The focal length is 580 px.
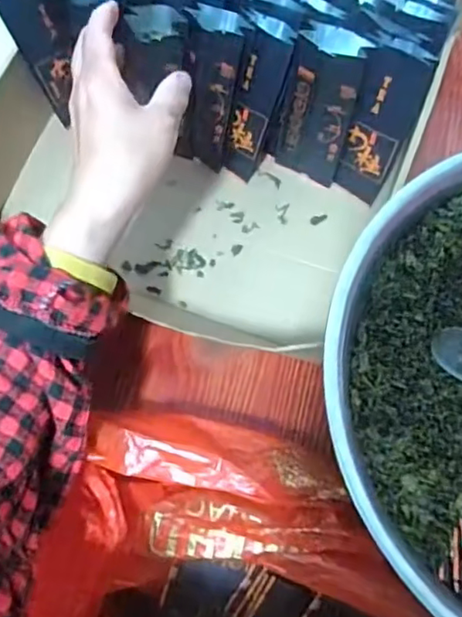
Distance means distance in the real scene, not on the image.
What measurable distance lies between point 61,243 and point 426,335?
254 millimetres

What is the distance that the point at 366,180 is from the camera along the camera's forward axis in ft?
1.58

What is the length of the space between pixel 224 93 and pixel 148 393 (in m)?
0.24

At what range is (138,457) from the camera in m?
0.38

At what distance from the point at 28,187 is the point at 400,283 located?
1.145 ft

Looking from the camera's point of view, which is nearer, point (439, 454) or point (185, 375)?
point (439, 454)

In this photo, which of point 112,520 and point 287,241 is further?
point 287,241

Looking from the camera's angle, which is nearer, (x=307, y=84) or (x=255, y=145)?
(x=307, y=84)

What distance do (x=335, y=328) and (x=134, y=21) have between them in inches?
10.13

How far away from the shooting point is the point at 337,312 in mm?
364

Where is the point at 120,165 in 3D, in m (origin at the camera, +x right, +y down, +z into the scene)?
(-0.068, -0.088, 0.355)

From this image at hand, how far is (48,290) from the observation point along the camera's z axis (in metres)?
0.33

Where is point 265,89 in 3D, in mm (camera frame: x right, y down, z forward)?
(26, -168, 447)

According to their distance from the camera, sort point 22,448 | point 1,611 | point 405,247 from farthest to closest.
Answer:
point 405,247
point 22,448
point 1,611

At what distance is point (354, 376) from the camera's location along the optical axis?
15.56 inches

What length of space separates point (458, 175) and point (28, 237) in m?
0.28

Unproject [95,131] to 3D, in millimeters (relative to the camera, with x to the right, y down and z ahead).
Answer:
(-84, -110, 358)

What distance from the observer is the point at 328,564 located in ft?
1.17

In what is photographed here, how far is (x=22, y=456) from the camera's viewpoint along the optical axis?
1.053 feet

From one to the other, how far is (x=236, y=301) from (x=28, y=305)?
18.9 centimetres

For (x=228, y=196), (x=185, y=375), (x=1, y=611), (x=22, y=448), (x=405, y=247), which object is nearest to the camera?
(x=1, y=611)

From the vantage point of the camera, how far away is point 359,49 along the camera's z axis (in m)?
0.40

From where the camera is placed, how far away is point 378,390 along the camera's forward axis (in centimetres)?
39.4
